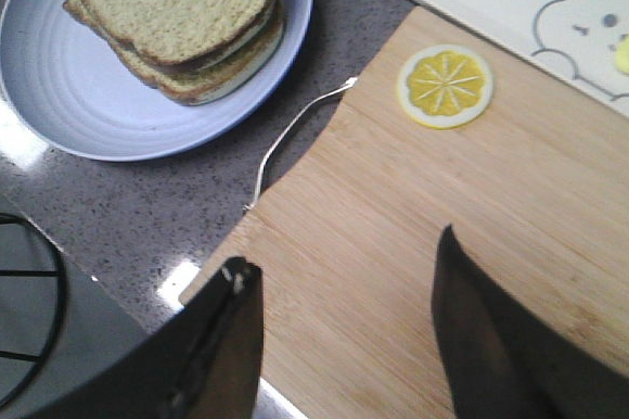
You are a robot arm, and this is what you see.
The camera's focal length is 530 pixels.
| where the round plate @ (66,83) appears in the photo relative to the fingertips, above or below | Above. |
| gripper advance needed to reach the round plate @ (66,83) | 27.9 centimetres. |
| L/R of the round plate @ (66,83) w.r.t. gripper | Left. |
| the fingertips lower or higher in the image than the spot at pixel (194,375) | Higher. |
